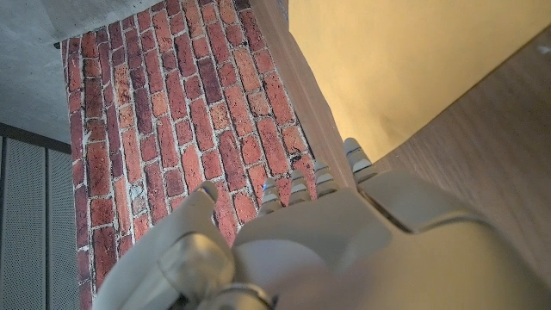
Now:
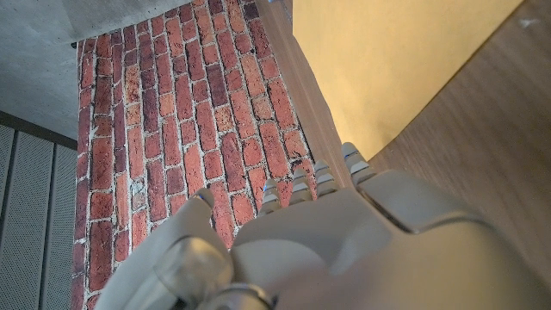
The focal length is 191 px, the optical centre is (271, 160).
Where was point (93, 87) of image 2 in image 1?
[82, 90]
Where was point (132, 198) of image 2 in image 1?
[132, 202]
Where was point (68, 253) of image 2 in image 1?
[71, 261]
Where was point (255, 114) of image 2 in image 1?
[251, 111]
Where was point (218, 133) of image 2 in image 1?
[214, 131]
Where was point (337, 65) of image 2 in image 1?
[337, 66]
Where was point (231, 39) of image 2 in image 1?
[221, 31]
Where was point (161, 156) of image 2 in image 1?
[158, 158]
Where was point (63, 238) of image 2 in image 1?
[64, 245]
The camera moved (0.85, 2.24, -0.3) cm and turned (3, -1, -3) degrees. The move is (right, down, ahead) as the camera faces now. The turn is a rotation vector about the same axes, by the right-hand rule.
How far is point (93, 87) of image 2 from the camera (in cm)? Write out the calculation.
In image 1: (82, 90)
Lens distortion: small, but non-square pixels can throw off triangulation
Depth: about 79.1 cm
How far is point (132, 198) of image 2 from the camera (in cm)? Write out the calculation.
In image 1: (132, 202)
Lens distortion: small
Without the rotation = (132, 202) rotated by (-3, 1, 3) degrees = (133, 205)
Parallax in y = 205 - 198 = 7 px, too small to triangulate
Depth: about 63.5 cm
